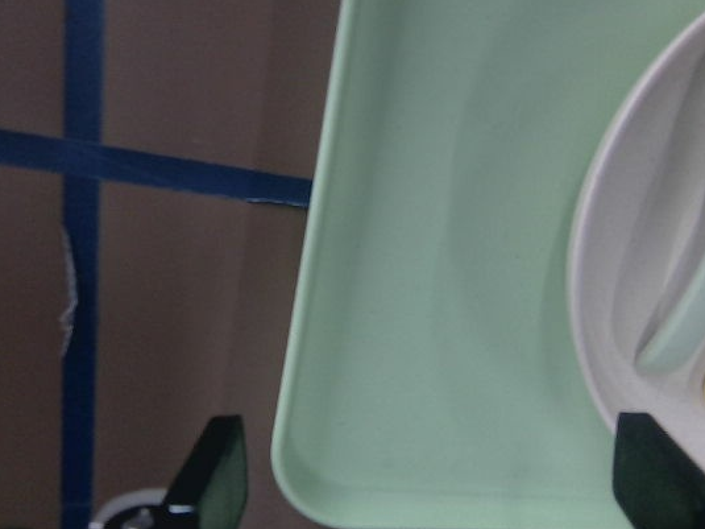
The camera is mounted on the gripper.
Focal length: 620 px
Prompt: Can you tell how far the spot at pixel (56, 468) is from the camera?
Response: roughly 203 mm

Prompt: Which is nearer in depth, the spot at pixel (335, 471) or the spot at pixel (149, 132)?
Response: the spot at pixel (149, 132)

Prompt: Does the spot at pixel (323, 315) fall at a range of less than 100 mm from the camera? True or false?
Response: false

